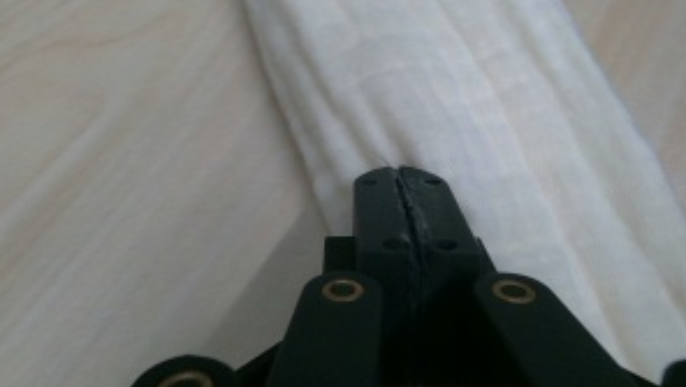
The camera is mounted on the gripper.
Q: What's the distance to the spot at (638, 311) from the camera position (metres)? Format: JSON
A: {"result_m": 0.093}
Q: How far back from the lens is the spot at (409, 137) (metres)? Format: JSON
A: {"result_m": 0.105}
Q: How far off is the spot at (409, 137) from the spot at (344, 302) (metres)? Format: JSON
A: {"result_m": 0.046}
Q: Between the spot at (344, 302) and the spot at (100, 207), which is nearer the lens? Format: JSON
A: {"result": "spot at (344, 302)"}
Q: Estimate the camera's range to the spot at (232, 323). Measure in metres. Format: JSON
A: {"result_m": 0.110}
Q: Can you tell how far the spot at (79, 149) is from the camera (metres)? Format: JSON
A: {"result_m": 0.121}
